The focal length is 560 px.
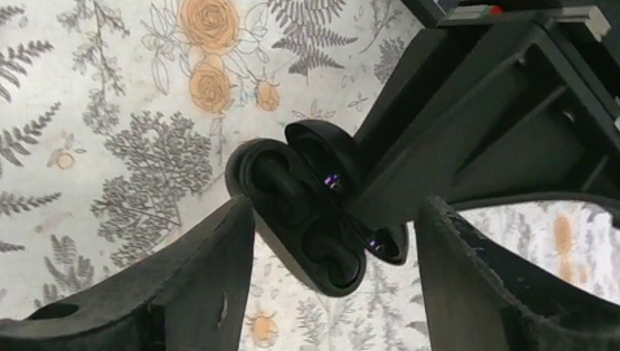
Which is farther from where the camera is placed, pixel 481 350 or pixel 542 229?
pixel 542 229

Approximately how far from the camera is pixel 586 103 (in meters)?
0.18

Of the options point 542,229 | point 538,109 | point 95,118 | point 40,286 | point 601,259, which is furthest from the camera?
point 601,259

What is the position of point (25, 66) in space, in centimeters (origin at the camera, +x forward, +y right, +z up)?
(26.5, -13.3, 5.1)

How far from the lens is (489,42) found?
180 millimetres

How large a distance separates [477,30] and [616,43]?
0.153 ft

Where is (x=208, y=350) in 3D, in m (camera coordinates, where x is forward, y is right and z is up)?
(0.105, -0.018, -0.031)

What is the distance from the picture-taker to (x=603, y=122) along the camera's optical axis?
0.598 feet

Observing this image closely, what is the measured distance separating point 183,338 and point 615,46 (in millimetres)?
159

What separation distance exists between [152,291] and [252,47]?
27.8 centimetres

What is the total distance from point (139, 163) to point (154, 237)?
3.9cm

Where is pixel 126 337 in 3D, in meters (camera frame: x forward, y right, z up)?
(0.067, -0.021, -0.018)

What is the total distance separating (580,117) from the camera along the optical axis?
0.18 metres

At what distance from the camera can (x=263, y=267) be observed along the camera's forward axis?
0.34 m

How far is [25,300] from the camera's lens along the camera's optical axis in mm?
260

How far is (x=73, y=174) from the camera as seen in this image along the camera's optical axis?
0.905 ft

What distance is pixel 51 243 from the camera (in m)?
0.27

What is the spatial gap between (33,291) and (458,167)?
19.7 cm

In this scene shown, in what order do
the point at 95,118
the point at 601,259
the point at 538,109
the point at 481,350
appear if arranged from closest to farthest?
the point at 481,350
the point at 538,109
the point at 95,118
the point at 601,259

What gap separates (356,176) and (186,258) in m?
0.09

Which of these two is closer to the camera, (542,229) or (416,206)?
(416,206)

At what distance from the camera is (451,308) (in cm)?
10.6
